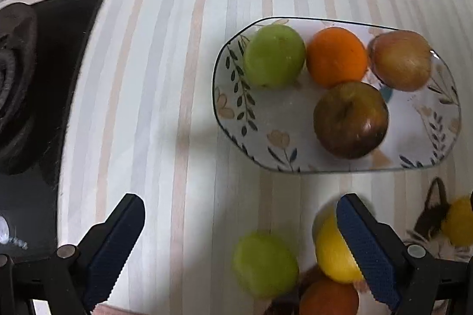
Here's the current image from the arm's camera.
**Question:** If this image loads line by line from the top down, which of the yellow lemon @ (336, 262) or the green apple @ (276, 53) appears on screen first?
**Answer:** the green apple

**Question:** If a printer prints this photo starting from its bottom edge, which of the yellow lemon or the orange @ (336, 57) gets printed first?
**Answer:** the yellow lemon

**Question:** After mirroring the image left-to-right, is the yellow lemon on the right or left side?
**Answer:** left

